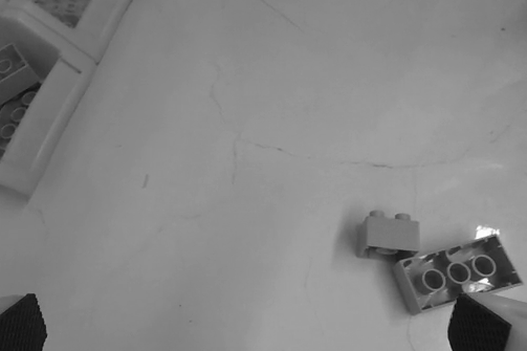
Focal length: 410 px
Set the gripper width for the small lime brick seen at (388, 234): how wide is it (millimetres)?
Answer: 34mm
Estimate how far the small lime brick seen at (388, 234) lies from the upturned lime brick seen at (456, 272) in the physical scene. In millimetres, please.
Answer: 49mm
